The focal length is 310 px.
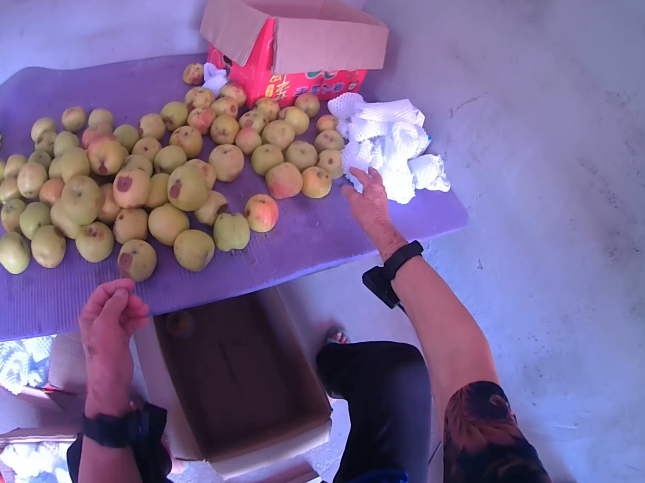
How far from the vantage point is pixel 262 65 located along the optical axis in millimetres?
586

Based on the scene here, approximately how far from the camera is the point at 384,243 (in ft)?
1.444

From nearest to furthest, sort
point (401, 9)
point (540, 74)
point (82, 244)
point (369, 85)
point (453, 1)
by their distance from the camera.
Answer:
point (82, 244)
point (540, 74)
point (453, 1)
point (401, 9)
point (369, 85)

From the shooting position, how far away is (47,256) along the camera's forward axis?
1.066 feet

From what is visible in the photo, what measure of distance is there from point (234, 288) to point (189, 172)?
188 millimetres

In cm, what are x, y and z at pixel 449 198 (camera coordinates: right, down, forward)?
(33.3, -10.8, 74.8)

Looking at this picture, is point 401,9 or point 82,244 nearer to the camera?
point 82,244

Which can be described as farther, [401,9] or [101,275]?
[401,9]

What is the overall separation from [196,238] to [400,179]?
0.439 m

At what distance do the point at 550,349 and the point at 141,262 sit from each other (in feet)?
2.839

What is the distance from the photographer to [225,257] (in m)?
0.467

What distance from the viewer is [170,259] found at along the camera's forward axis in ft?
1.421

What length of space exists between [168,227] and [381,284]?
1.083ft

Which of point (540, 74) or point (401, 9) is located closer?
point (540, 74)

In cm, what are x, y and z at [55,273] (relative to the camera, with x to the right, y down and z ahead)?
(-42.5, 5.9, 35.0)

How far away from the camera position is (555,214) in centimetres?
53.5

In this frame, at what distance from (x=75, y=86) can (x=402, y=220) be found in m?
0.927

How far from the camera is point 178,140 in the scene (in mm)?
507

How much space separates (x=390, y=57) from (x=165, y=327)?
105.1 centimetres

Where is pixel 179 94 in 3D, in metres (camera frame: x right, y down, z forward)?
(-0.363, -0.374, 0.654)

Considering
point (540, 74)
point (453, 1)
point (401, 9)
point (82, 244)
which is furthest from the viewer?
point (401, 9)

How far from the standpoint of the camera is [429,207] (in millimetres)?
698

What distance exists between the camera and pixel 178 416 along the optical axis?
464mm
